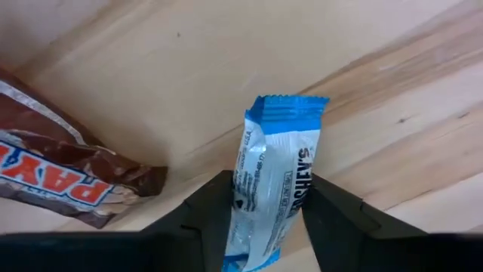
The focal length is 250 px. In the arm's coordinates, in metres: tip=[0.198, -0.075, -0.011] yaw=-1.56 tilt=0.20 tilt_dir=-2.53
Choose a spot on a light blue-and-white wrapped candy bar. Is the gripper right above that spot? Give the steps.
Light blue-and-white wrapped candy bar: at (273, 177)
Spot straight below the gripper: (266, 181)
Gap right in the picture: about -0.003 m
Gap up in the picture: about 0.019 m
Picture right, in the arm's axes = (cos(yaw), sin(yaw)) = (cos(-1.56), sin(-1.56)) = (0.011, -1.000)
Picture up, in the arm's axes = (-sin(yaw), cos(yaw)) = (1.000, 0.011)
Move = gap right * picture right + gap up * picture up = -0.003 * (0.011, -1.000) + 0.019 * (1.000, 0.011) = (0.019, 0.003) m
Target = tip + move = (0.198, -0.075) + (0.019, 0.003) = (0.217, -0.072) m
Distance to move = sqrt(0.019^2 + 0.003^2) = 0.019 m
Lined up (within 0.02 m)? 0.019 < 0.02, so yes
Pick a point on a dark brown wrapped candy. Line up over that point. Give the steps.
Dark brown wrapped candy: at (65, 177)
Spot straight below the gripper: (266, 181)
Gap right in the picture: about -0.069 m
Gap up in the picture: about 0.022 m
Picture right, in the arm's axes = (cos(yaw), sin(yaw)) = (cos(-1.56), sin(-1.56)) = (0.011, -1.000)
Picture up, in the arm's axes = (-sin(yaw), cos(yaw)) = (1.000, 0.011)
Move = gap right * picture right + gap up * picture up = -0.069 * (0.011, -1.000) + 0.022 * (1.000, 0.011) = (0.021, 0.069) m
Target = tip + move = (0.198, -0.075) + (0.021, 0.069) = (0.219, -0.006) m
Distance to move = sqrt(0.021^2 + 0.069^2) = 0.072 m
Lined up before the move (within 0.02 m)? 0.072 >= 0.02, so no
